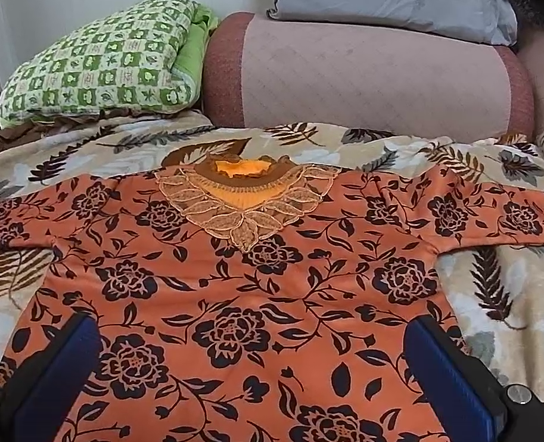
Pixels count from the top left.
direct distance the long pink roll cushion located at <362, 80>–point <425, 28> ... 247 mm
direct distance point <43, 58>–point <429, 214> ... 901 mm
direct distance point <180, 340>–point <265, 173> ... 322 mm
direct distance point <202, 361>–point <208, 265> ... 137 mm
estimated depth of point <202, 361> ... 330 mm
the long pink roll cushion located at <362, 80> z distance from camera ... 732 mm
